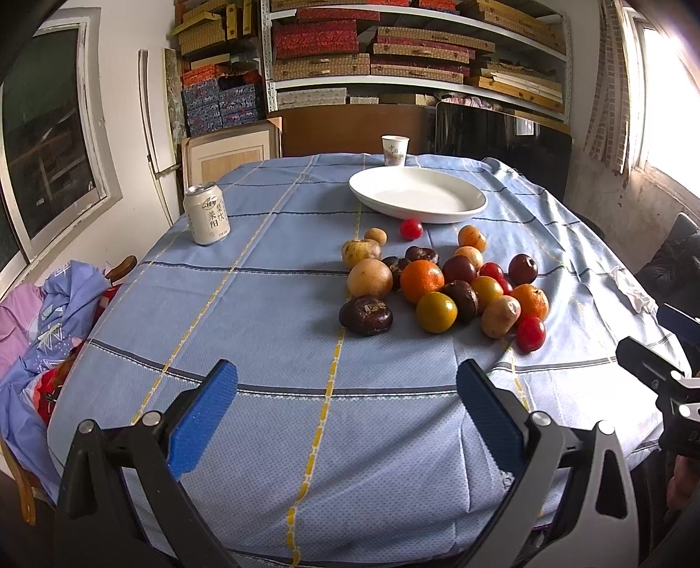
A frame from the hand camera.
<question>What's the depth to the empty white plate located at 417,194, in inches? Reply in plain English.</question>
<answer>Seen from the camera, the empty white plate located at 417,194 lies at a depth of 19.7 in.</answer>
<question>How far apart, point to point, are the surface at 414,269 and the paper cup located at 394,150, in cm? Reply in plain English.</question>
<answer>Straight-line distance, the surface at 414,269 to the paper cup located at 394,150: 50.8 cm.</answer>
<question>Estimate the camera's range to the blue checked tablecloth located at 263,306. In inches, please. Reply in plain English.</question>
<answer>In camera coordinates, the blue checked tablecloth located at 263,306 has a depth of 10.9 in.</answer>
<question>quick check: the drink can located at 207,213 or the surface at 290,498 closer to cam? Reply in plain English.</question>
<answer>Looking at the drink can located at 207,213 and the surface at 290,498, what sits nearer the lens is the surface at 290,498.</answer>
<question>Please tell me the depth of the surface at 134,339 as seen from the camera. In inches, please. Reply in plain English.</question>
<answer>The surface at 134,339 sits 9.1 in from the camera.</answer>
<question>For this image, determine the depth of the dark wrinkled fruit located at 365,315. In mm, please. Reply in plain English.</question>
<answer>The dark wrinkled fruit located at 365,315 lies at roughly 236 mm from the camera.</answer>
